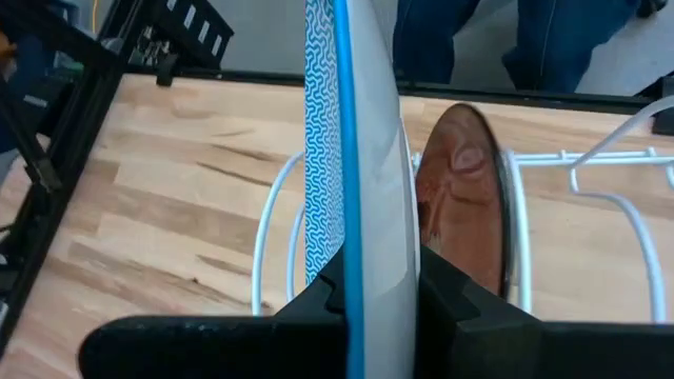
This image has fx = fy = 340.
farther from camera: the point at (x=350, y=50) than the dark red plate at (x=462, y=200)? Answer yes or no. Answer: no
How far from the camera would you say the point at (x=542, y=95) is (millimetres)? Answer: 363 mm, roughly.
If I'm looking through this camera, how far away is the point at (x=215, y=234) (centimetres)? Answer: I'd estimate 44.5 cm.
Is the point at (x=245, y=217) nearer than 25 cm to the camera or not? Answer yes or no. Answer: no
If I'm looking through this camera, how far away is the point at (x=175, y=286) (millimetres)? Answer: Looks like 441 mm.
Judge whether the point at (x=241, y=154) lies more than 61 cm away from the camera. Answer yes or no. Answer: no
